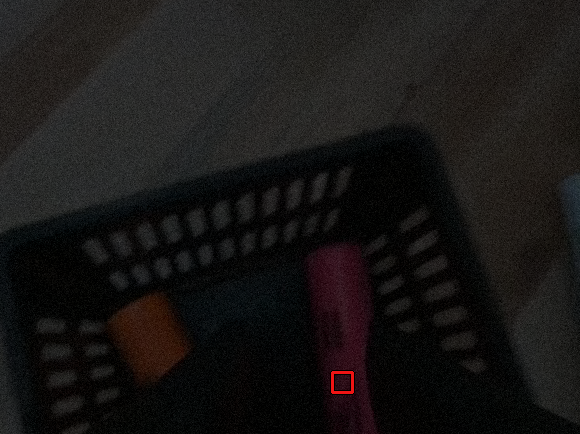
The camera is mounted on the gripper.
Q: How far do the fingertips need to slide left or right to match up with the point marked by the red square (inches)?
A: My estimate is 0.5 in to the right.
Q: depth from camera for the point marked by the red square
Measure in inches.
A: The depth is 5.5 in.
